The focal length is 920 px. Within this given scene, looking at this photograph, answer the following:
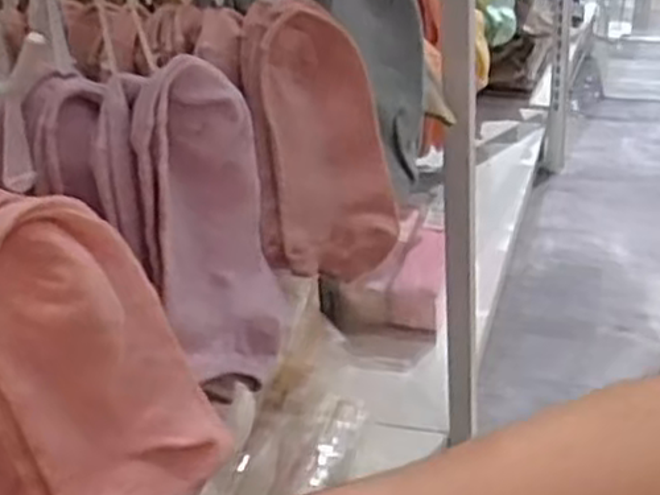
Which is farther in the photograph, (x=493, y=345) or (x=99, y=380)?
(x=493, y=345)

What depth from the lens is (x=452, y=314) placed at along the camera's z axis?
1.077 m

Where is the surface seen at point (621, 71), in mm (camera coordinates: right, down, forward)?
(677, -409, 2060)

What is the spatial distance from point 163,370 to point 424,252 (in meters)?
0.823

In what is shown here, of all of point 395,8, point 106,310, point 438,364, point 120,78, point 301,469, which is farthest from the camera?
point 438,364

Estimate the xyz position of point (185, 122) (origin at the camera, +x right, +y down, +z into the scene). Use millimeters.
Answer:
(-63, -56, 423)

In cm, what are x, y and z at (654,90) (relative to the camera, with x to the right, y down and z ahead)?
(72.8, -35.3, 198.1)

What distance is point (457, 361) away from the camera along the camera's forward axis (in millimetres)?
1070

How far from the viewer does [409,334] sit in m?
1.110

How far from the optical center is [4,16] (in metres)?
0.427

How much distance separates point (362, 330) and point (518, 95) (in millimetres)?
753

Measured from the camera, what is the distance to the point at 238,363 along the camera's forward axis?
48.0cm

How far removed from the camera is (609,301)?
1346 millimetres

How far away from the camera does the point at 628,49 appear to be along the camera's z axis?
209.0 cm

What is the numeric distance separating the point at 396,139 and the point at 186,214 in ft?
0.707

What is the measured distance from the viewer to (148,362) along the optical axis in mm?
406

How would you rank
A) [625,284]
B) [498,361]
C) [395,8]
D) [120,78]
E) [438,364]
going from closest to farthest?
[120,78] → [395,8] → [438,364] → [498,361] → [625,284]

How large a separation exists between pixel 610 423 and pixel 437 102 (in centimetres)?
45.1

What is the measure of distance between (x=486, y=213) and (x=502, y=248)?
8.9 centimetres

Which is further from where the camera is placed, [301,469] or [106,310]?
[301,469]

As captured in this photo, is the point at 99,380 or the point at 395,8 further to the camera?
the point at 395,8

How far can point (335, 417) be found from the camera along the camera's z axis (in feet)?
3.133

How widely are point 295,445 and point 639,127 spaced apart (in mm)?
1262
